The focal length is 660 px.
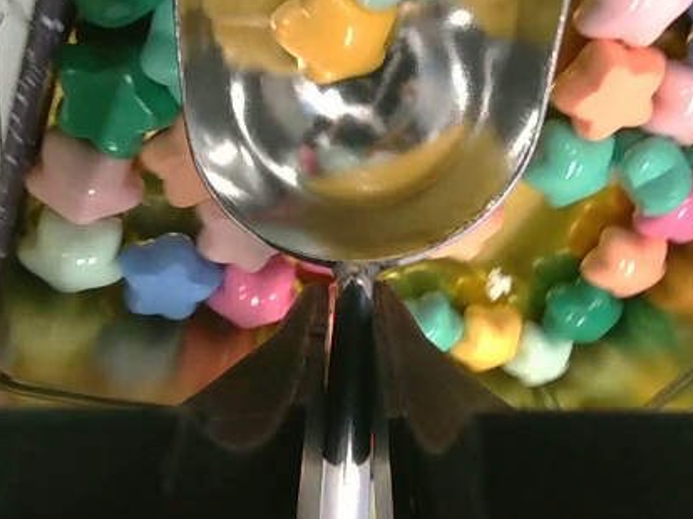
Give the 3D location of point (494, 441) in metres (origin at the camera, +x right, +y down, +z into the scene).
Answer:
(0.008, 0.010, 0.035)

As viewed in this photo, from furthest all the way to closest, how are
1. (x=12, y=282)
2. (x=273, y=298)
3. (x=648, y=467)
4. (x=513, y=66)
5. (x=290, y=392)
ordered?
(x=273, y=298), (x=12, y=282), (x=513, y=66), (x=290, y=392), (x=648, y=467)

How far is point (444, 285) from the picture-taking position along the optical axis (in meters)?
0.19

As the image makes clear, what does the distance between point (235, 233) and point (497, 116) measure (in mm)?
66

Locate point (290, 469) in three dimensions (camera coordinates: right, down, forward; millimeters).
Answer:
(-6, 23, 74)

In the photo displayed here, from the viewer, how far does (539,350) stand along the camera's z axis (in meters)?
0.20

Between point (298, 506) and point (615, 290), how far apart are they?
0.14 m

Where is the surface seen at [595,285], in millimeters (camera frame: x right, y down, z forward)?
(73, 7, 191)

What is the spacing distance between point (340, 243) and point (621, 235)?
3.88 inches

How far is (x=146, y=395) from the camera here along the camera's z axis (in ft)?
0.52

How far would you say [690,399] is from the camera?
0.18 meters

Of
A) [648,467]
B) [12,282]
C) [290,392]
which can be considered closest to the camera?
[648,467]

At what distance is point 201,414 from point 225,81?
0.196ft

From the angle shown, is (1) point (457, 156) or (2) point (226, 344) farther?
(2) point (226, 344)

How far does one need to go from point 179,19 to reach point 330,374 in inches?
2.52

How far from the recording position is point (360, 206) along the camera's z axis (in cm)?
12.4

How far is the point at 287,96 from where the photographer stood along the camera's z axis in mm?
117

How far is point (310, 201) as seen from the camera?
0.402ft

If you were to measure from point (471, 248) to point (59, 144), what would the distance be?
106 millimetres

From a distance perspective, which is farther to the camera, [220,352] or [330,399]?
[220,352]

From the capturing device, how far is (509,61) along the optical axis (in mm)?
112

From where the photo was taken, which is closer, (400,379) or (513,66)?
(400,379)

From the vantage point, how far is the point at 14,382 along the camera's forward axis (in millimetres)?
140
